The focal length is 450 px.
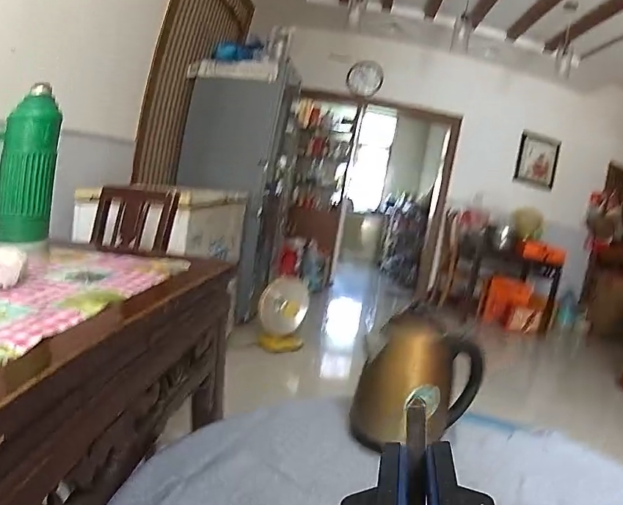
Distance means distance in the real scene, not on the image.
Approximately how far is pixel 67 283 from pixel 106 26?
1.697 metres

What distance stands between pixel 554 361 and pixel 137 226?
10.319 ft

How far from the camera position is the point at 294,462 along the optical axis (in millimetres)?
587

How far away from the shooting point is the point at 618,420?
2.111m

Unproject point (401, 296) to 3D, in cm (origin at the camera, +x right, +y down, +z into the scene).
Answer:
(91.0, 44.2, 447.5)

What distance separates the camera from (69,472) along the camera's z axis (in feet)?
1.267

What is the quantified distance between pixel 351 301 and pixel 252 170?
1615mm

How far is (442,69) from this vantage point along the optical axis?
4408 mm

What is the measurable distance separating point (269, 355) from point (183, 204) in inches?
47.17

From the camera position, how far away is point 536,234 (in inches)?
166.59

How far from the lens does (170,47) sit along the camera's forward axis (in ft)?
8.137

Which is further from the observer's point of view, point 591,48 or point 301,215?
point 301,215

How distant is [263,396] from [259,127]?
1.737m

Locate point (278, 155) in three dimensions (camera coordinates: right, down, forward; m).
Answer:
(-0.256, -0.711, 3.237)

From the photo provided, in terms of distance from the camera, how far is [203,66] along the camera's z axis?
113.09 inches

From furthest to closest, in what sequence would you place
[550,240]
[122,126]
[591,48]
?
[550,240] → [591,48] → [122,126]

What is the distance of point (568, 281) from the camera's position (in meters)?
4.488

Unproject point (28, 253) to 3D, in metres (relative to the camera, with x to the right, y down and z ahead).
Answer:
(-0.559, -0.027, 0.761)

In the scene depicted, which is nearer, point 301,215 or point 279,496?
point 279,496

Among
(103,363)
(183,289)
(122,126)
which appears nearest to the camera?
(103,363)

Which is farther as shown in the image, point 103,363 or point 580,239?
point 580,239

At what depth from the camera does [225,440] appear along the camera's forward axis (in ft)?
2.041

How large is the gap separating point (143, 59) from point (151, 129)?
0.454 metres
